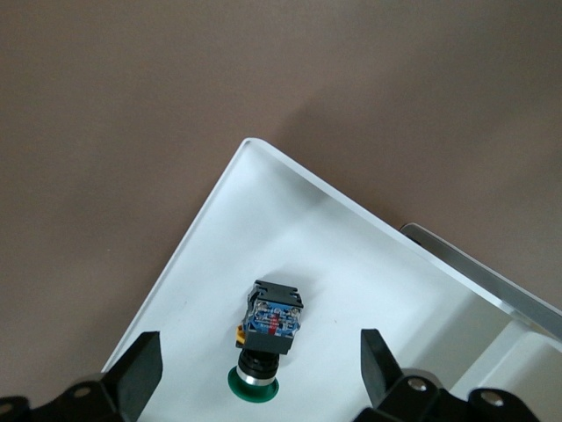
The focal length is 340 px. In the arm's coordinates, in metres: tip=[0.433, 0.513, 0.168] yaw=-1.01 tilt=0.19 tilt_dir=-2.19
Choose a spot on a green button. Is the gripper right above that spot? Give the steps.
Green button: at (269, 330)
Going straight down, the gripper lands at: (257, 260)
Gap right in the image ≈ 0.005 m
Gap up in the image ≈ -0.039 m
Image right, in the arm's axes = (cos(yaw), sin(yaw)) = (cos(-1.01), sin(-1.01)) = (0.532, -0.847)
Image up, in the arm's axes = (-sin(yaw), cos(yaw)) = (0.847, 0.532)
Move = gap right · image right + gap up · image up = 0.005 · (0.532, -0.847) + (-0.039) · (0.847, 0.532) = (-0.030, -0.025) m
New position = tip + move = (0.433, 0.513) + (-0.030, -0.025) = (0.403, 0.488) m
Length of the move = √((-0.030)² + (-0.025)²) = 0.039 m
Lined up (within 0.02 m)? 0.039 ≥ 0.02, so no
